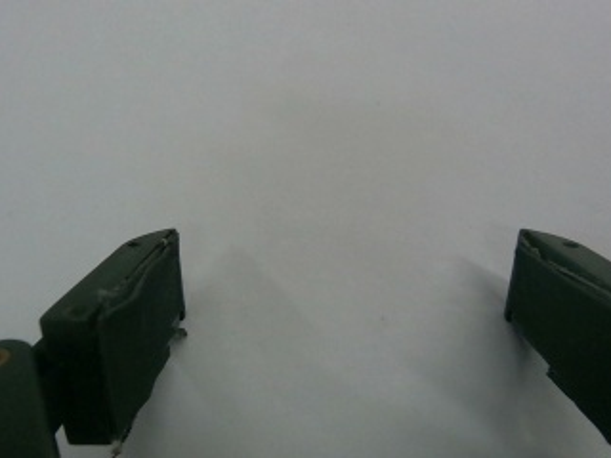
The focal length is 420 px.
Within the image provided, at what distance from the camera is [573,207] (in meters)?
0.118

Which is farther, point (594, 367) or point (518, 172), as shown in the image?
point (518, 172)

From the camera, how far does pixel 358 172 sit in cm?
12.3

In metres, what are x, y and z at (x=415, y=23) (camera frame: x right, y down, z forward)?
(0.042, -0.078, 0.156)

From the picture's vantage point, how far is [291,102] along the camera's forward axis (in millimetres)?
136

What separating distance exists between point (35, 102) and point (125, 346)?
113 millimetres

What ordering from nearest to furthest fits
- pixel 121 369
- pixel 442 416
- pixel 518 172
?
1. pixel 121 369
2. pixel 442 416
3. pixel 518 172

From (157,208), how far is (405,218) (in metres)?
0.070

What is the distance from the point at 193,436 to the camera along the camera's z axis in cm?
9.1

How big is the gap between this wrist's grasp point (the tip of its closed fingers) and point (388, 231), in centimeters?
1.4

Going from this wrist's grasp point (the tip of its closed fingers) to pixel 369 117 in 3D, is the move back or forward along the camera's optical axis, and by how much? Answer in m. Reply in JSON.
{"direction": "forward", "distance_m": 0.021}

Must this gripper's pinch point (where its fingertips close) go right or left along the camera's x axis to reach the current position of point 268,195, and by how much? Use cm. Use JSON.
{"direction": "left", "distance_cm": 2.1}

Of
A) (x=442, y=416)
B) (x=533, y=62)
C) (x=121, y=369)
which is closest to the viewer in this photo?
(x=121, y=369)

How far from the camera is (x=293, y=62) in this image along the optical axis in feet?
0.476

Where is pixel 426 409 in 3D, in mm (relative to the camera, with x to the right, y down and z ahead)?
(27, 41, 93)

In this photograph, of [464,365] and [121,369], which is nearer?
[121,369]

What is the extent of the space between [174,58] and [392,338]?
0.119 metres

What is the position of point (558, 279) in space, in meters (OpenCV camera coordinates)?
(0.045, 0.009, 0.072)

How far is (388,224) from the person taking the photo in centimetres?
11.5

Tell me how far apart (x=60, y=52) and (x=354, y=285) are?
0.442ft

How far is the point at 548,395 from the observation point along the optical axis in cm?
9.4

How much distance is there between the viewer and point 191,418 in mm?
92

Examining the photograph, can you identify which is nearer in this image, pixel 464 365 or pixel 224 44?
pixel 464 365

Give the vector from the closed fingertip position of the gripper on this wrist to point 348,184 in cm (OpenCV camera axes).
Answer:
(0.2, -2.0, 0.9)

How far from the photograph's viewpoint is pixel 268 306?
0.342 ft

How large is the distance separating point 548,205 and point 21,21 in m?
0.196

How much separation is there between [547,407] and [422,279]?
39 millimetres
